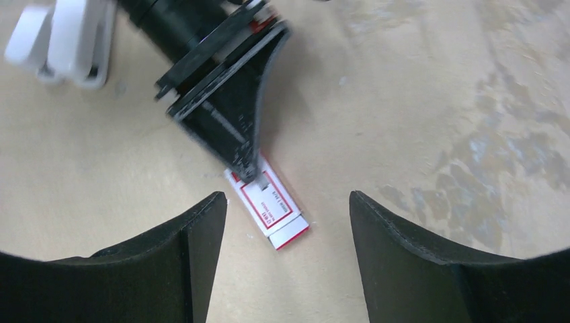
1. lateral offset of the red-and-white box at 271,206 from the gripper fingers? In inches, please.
Left: 0.6in.
2. How much distance separates the camera from the red-and-white box at 271,206? In inches, please.
Around 9.9in.
